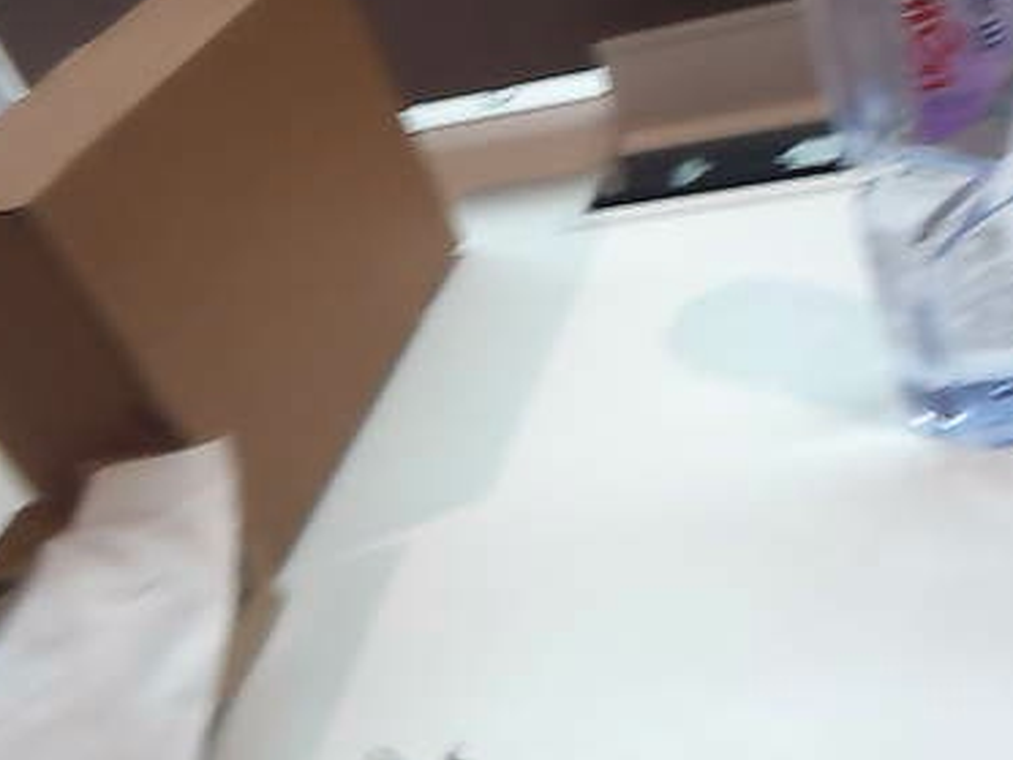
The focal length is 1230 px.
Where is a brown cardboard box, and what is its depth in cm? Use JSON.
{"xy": [189, 243], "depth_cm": 45.5}
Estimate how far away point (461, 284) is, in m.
0.63
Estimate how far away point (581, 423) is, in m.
0.50
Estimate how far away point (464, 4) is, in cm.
73.0
